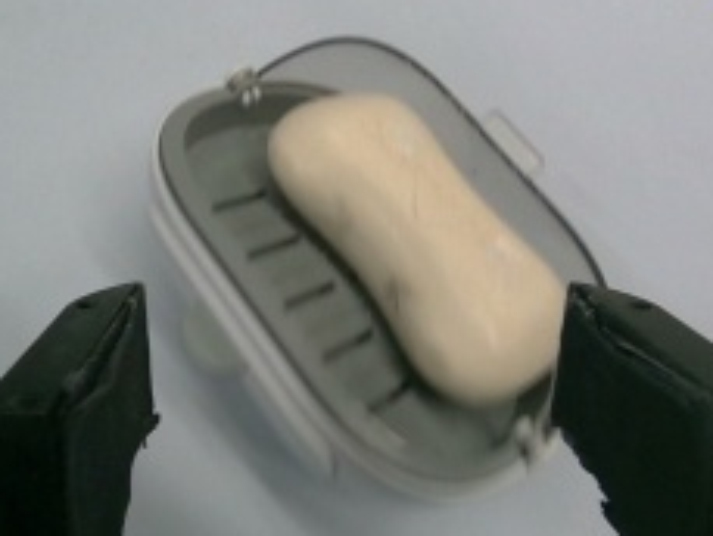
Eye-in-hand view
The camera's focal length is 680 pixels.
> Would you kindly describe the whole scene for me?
A cream-coloured bar of soap rests in an open grey soap dish with dark slots in its base. The dish sits on a plain, pale surface, with its see-through lid opened behind it. Two black gripper fingers reach in from the lower left and lower right.
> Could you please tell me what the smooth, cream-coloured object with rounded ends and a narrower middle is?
A bar of soap
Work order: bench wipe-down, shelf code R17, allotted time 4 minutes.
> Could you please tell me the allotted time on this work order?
4 minutes
> Which is at less depth: point [627, 17] or the soap at pixel [415, 266]? Reply in plain English.
Of point [627, 17] and the soap at pixel [415, 266], the one in front from the camera's view is the soap at pixel [415, 266].
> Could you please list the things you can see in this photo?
Bar of soap, open soap dish, two black gripper fingers
> How distant is point [250, 291] from point [627, 17] (cm)? Reply in plain English.
The segment joining point [627, 17] and point [250, 291] has a length of 19.5 centimeters.
> From where this photo was taken, how far away is point [683, 375] (cm)? Reply in plain English.
The camera sees point [683, 375] at a depth of 7.7 centimeters.
> What is the Euclidean distance between point [621, 431] and the soap at pixel [415, 266] (cm)? Reply in plain English.
The actual distance between point [621, 431] and the soap at pixel [415, 266] is close to 9.6 centimeters.
